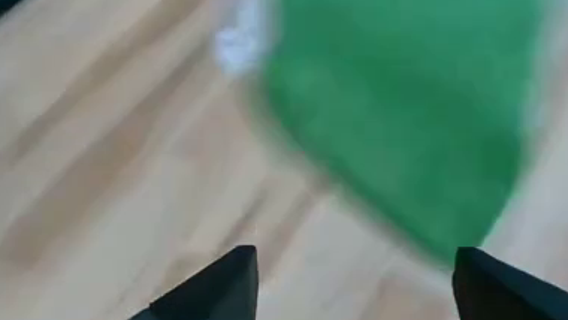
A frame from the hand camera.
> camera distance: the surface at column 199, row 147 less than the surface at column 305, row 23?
Yes.
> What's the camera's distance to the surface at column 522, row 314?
About 73 mm.
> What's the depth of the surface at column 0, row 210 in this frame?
About 257 mm.
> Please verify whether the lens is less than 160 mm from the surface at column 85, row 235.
No.
